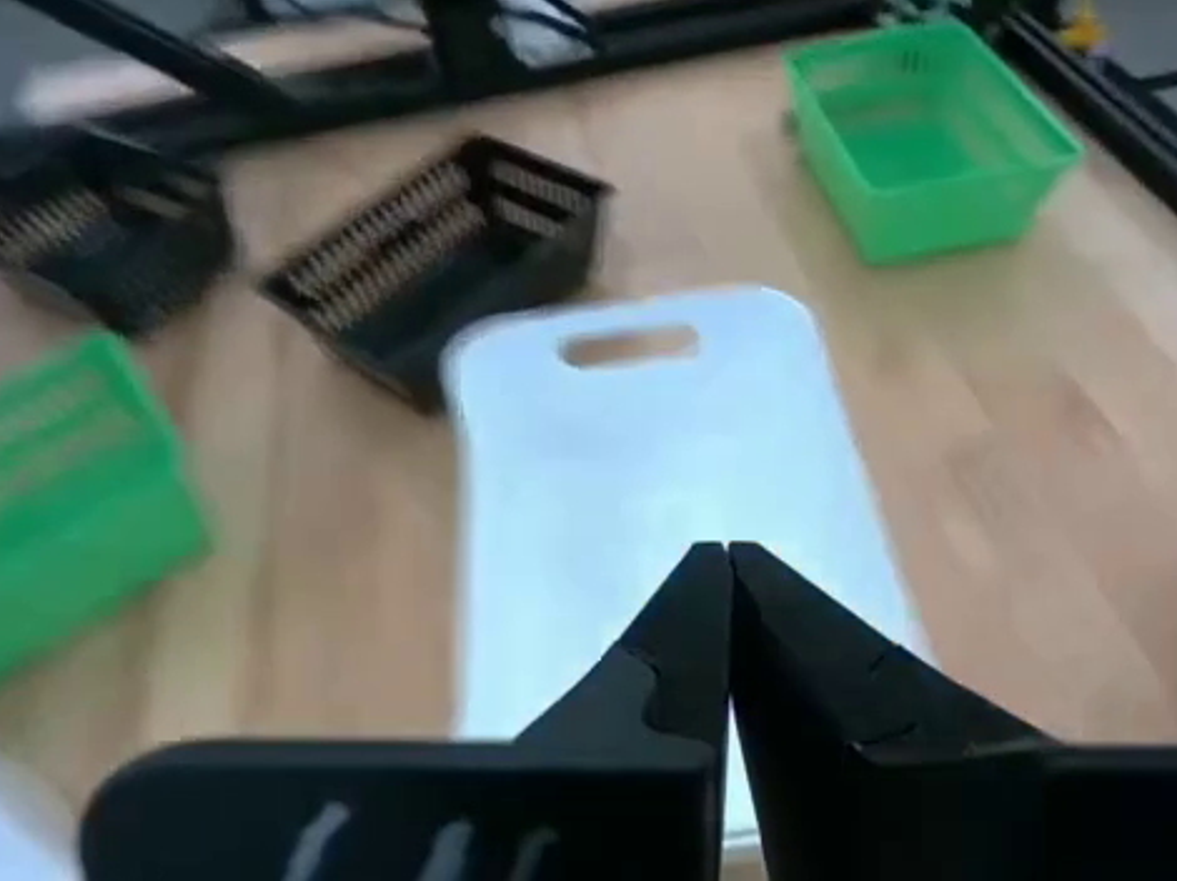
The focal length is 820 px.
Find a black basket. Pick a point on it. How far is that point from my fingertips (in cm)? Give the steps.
Where the fingertips would meet: at (722, 575), depth ≈ 10.9 cm
Black basket: at (472, 246), depth ≈ 46.5 cm
Ahead = object depth − fingertip depth = 46.5 − 10.9 = 35.6 cm
Right of the fingertips ≈ -10.8 cm
Down from the fingertips ≈ -12.7 cm
Straight-line distance = √(ahead² + right² + down²) = √(35.6² + (-10.8)² + (-12.7)²) = 39.3 cm
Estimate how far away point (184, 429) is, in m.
0.40
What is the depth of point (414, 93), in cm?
55.6
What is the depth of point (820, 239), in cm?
45.0
